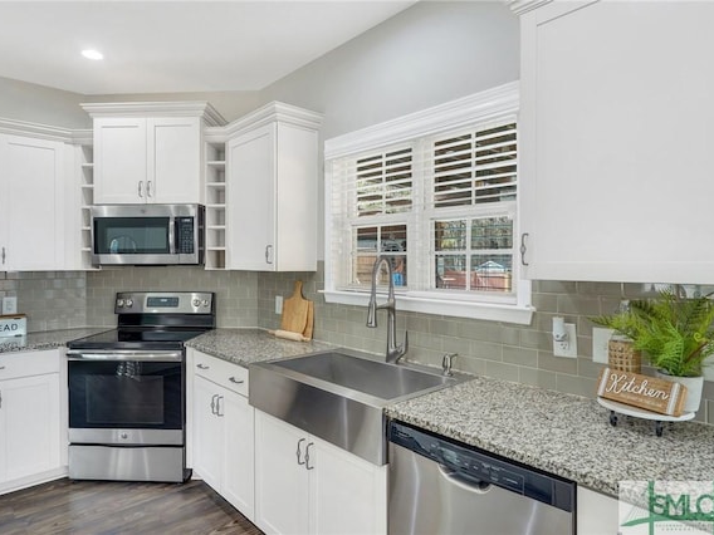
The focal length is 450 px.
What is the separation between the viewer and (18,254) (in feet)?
9.64

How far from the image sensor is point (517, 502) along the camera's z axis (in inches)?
48.2

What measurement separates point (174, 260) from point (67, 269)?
2.64ft

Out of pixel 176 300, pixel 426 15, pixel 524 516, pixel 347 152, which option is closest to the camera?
pixel 524 516

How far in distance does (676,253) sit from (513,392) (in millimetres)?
793

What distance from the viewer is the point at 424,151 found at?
7.42 feet

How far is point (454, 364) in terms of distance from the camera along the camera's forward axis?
2090 millimetres

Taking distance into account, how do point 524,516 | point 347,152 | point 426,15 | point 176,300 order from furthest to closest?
point 176,300
point 347,152
point 426,15
point 524,516

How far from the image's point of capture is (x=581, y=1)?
4.46ft

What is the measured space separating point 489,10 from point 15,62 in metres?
2.94

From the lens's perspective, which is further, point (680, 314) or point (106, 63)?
point (106, 63)

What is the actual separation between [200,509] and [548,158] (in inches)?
100

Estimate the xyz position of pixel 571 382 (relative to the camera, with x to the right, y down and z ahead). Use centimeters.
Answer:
(80, 43, 170)

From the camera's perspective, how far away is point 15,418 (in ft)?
8.84

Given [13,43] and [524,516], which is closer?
[524,516]

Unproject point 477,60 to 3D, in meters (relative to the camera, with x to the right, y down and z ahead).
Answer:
(0.52, -0.90, 1.99)

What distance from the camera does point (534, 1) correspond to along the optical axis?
1.46 metres

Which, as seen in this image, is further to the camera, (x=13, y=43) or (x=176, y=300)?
(x=176, y=300)

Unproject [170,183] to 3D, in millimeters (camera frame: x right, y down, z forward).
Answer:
(-1268, -567, 3039)

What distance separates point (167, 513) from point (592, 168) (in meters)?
2.69

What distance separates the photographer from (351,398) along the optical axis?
5.49 ft

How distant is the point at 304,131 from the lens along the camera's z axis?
2.78 meters

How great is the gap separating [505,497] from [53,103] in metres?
3.85
